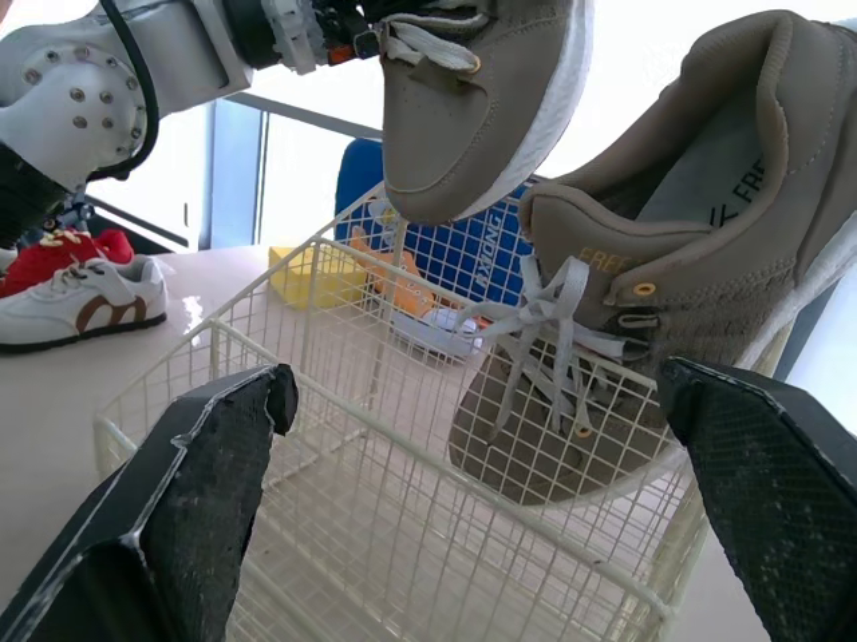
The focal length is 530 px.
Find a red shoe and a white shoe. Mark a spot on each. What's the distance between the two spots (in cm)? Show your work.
Red shoe: pixel (63, 248), depth ≈ 53.2 cm
White shoe: pixel (97, 297), depth ≈ 49.0 cm
Gap across the image ≈ 8.1 cm
Depth gap = 53.2 - 49.0 = 4.2 cm
Distance = √(gap across the image² + depth gap²) = √(8.1² + 4.2²) = 9.1 cm
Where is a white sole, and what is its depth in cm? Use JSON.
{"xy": [564, 92], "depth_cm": 18.7}
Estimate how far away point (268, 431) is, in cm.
9.7
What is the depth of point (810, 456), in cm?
6.4
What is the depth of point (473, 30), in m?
0.19
